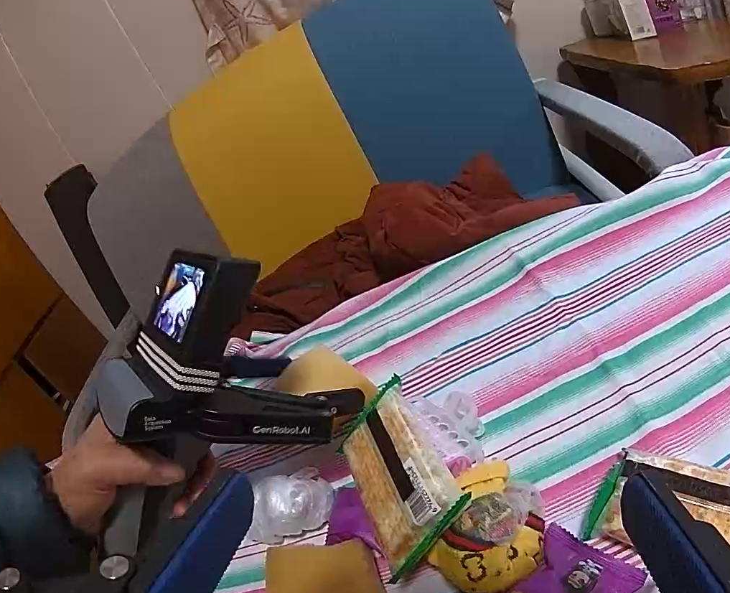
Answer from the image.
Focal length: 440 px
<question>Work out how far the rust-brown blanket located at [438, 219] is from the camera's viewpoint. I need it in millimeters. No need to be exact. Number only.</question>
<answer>443</answer>
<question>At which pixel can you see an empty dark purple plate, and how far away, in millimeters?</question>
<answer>Not visible.</answer>
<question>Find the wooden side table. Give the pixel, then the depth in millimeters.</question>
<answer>[696, 48], 588 mm</answer>
